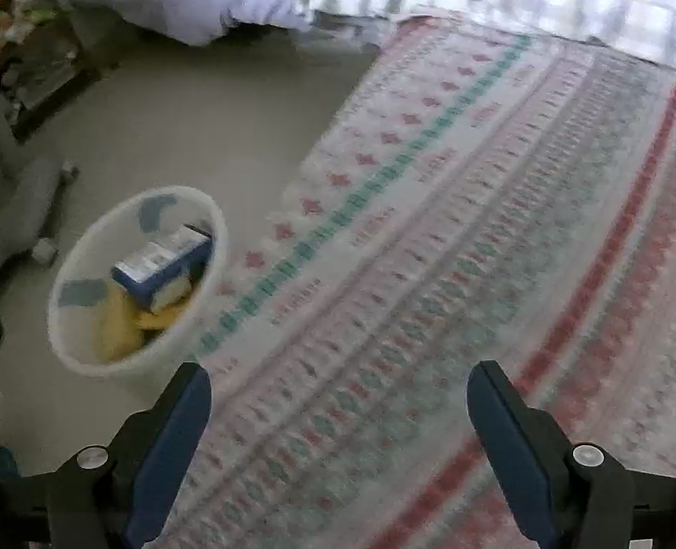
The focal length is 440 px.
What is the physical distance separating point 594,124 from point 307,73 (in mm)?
843

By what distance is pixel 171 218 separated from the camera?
39.9cm

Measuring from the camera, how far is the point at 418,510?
188 millimetres

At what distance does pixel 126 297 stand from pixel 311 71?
0.83 meters

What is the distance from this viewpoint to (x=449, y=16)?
40.2 cm

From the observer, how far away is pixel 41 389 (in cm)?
66.3

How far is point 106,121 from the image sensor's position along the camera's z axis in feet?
3.76

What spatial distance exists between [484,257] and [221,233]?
0.19m

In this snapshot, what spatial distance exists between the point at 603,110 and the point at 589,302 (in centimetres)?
18.5

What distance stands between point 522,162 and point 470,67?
13.3 centimetres

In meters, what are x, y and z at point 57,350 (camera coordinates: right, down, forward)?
(-0.226, 0.064, 0.301)

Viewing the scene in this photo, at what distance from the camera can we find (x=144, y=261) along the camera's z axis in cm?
35.5

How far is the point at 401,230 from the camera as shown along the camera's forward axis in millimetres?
281

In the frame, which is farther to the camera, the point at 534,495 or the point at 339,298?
the point at 339,298

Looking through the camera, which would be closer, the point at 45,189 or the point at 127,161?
the point at 45,189

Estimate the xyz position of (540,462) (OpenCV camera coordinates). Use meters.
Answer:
(0.038, 0.036, 0.072)

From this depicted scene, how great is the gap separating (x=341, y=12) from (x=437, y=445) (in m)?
0.50

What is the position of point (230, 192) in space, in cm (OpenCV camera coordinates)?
(-20.6, -15.5, 81.7)

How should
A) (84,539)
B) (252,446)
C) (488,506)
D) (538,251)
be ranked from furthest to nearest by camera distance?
(538,251) > (252,446) > (488,506) > (84,539)

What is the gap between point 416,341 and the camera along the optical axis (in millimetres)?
238

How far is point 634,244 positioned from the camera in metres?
0.23

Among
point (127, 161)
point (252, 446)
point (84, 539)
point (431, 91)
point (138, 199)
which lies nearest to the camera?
point (84, 539)

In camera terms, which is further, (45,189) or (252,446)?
(45,189)
